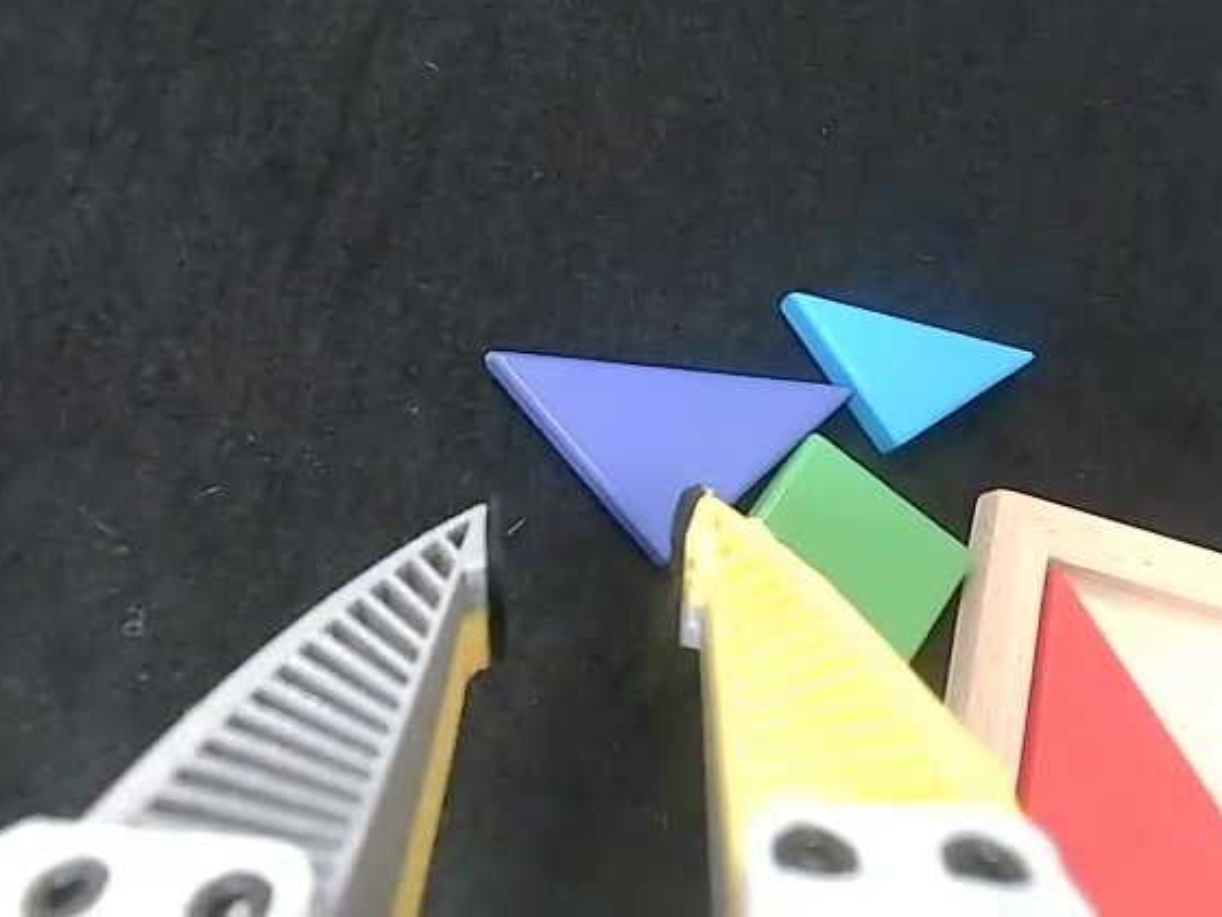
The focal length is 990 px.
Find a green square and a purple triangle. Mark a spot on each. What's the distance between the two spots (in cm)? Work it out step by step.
Green square: at (865, 540), depth ≈ 17.0 cm
Purple triangle: at (666, 426), depth ≈ 17.3 cm
Difference across the image ≈ 3.8 cm
Depth difference = 17.3 − 17.0 = 0.3 cm
Total distance = √(difference across the image² + depth difference²) = √(3.8² + 0.3²) = 3.8 cm
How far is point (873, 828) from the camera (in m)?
0.075
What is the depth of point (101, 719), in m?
0.159
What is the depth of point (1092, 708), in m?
0.168
